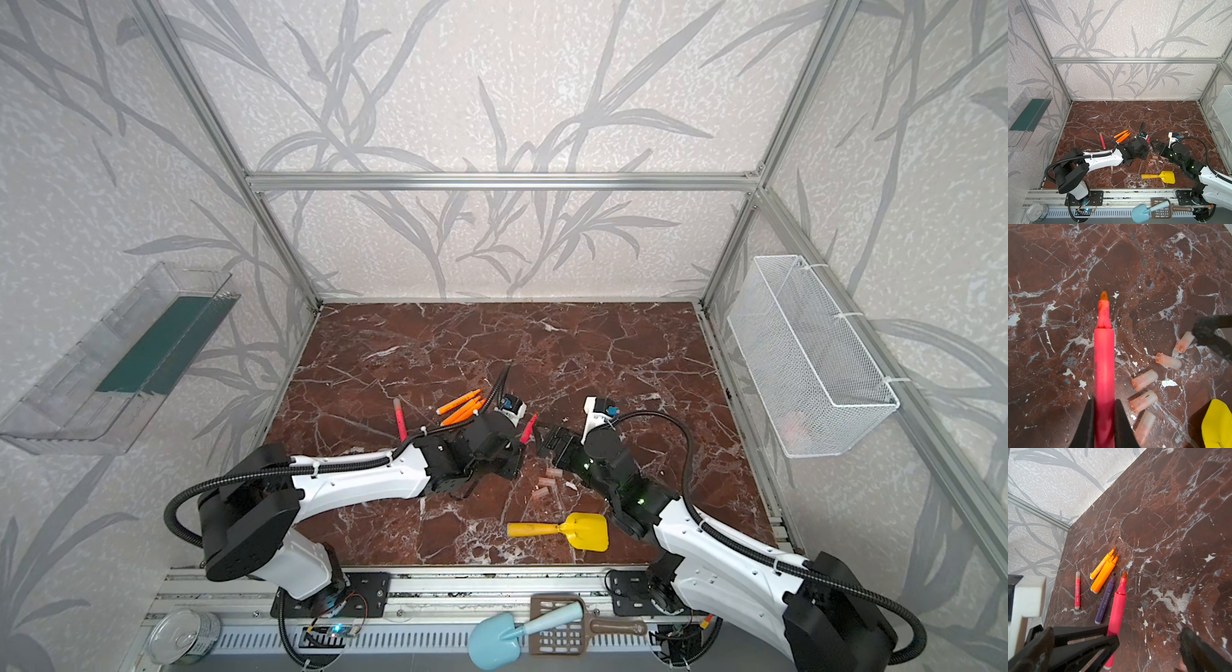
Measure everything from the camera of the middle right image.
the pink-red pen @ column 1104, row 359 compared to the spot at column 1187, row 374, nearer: the pink-red pen @ column 1104, row 359
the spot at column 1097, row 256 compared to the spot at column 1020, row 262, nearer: the spot at column 1020, row 262
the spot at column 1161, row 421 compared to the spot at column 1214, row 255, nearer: the spot at column 1161, row 421
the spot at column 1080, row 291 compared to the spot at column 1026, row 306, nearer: the spot at column 1026, row 306
